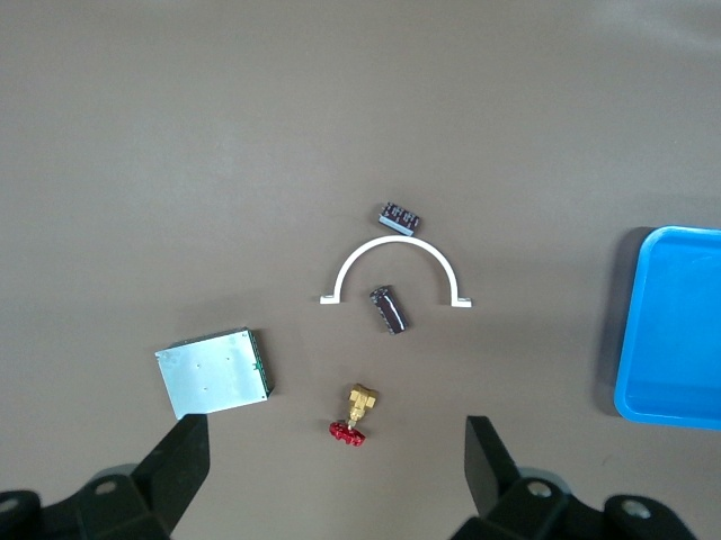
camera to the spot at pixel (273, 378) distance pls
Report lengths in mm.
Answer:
about 613 mm
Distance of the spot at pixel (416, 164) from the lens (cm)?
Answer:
about 57.2 cm
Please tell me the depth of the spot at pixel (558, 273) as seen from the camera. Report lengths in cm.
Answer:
about 58.6 cm
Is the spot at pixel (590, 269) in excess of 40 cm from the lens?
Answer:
yes
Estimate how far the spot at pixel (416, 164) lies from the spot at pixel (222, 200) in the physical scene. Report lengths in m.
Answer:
about 0.262 m
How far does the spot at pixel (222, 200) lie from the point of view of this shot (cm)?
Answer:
about 58.3 cm
